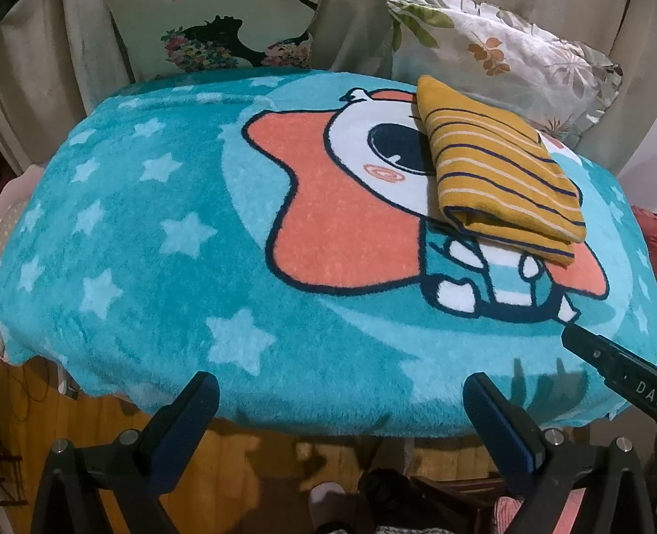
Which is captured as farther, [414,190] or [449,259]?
[414,190]

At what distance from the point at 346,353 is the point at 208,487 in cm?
89.7

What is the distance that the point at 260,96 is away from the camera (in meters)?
0.35

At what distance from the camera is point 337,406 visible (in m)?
0.19

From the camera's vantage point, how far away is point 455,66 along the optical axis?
372 millimetres

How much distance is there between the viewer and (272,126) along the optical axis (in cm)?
33.0

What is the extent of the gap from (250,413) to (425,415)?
0.448 ft

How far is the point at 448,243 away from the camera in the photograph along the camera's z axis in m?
0.26

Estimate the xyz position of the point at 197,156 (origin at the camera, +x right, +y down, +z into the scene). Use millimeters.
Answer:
(-154, -132, 299)

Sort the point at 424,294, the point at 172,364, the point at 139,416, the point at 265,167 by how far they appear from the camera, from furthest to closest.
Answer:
the point at 139,416 → the point at 265,167 → the point at 424,294 → the point at 172,364

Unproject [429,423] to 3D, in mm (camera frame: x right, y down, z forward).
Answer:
(82, 127, 200)

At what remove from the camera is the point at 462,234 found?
270mm

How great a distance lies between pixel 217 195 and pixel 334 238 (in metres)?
0.13

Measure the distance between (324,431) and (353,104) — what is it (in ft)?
1.31

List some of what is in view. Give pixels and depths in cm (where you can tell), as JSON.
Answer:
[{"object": "teal blanket", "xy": [148, 256], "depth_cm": 23.3}, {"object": "leaf-print pillow", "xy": [500, 54]}, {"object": "wooden floor", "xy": [232, 473], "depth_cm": 71.4}]

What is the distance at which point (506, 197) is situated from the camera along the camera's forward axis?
0.24m

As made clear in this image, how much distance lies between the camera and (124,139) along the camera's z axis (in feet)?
1.04

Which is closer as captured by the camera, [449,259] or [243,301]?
[243,301]
